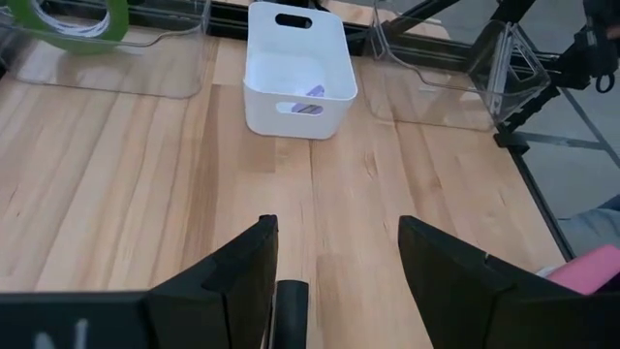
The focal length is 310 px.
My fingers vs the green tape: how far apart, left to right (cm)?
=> left: 30.8 cm
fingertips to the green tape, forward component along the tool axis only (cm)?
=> about 30.5 cm
